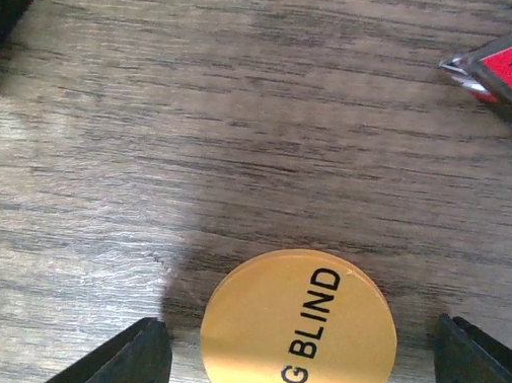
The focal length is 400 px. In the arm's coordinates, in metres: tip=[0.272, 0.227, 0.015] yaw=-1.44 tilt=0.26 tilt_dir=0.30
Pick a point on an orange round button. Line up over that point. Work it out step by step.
Orange round button: pixel (298, 333)
Going straight down, the gripper lands at: (301, 342)
Offset right in the picture ~ -0.001 m
Offset up in the picture ~ 0.003 m
Picture right, in the arm's axes = (cos(yaw), sin(yaw)) = (cos(-1.44), sin(-1.44)) = (0.130, -0.991)
Picture up, in the arm's axes = (-sin(yaw), cos(yaw)) = (0.991, 0.130)
Move = offset right * picture right + offset up * picture up = -0.001 * (0.130, -0.991) + 0.003 * (0.991, 0.130) = (0.003, 0.001) m
New position = tip + move = (0.272, 0.227) + (0.003, 0.001) = (0.275, 0.228) m
Length of the move = sqrt(0.003**2 + 0.001**2) = 0.003 m
Already lined up (within 0.02 m)? 0.003 < 0.02, so yes
